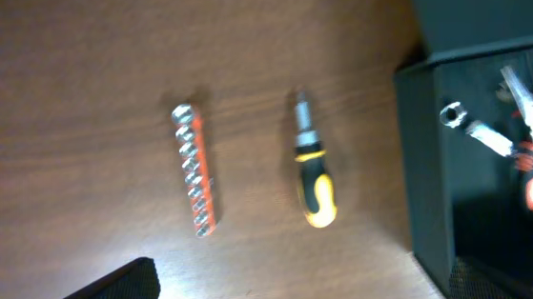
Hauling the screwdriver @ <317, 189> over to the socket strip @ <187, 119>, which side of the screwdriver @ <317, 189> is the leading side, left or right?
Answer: left
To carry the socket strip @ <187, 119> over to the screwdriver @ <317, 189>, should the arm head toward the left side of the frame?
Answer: no
